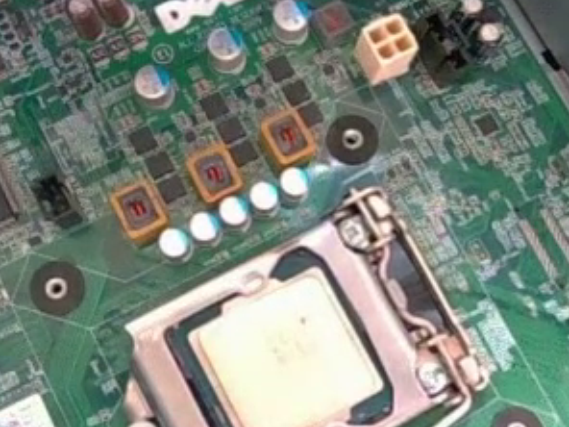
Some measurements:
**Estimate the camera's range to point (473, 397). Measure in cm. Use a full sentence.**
The z-distance from the camera to point (473, 397) is 17.1cm.

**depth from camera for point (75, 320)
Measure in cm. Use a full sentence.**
The image puts point (75, 320) at a depth of 16.8cm.

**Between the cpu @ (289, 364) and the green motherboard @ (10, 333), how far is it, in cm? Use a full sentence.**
The distance from the green motherboard @ (10, 333) to the cpu @ (289, 364) is 6.2cm.

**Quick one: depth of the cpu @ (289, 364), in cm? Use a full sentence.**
The depth of the cpu @ (289, 364) is 16.3cm.

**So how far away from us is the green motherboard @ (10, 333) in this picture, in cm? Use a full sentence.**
Looking through the camera, the green motherboard @ (10, 333) is about 16.6cm away.

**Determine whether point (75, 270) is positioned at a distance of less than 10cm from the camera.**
no

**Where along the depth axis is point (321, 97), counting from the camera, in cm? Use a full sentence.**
Point (321, 97) sits 18.3cm from the camera.

